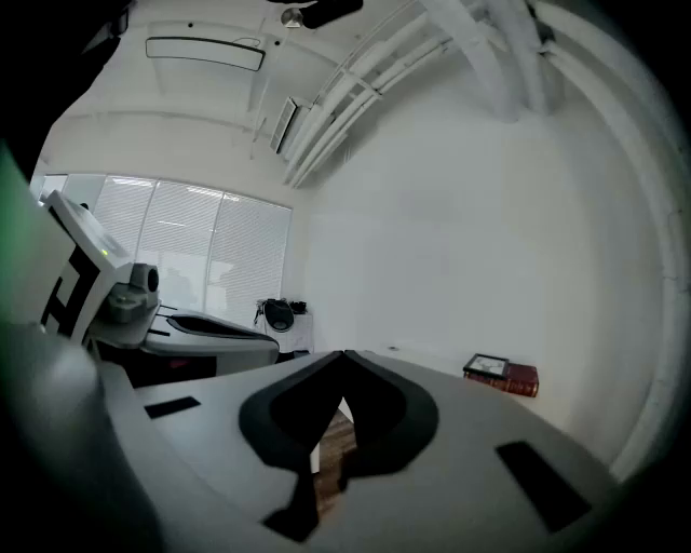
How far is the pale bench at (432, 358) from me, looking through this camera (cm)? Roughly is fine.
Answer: 72
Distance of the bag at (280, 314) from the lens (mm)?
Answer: 1678
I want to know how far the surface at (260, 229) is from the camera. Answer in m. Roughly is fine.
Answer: 2.25
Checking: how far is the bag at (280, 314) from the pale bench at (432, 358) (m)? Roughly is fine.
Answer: 1.50
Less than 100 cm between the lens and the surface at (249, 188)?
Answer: no
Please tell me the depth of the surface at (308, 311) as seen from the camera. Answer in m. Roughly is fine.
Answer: 2.10
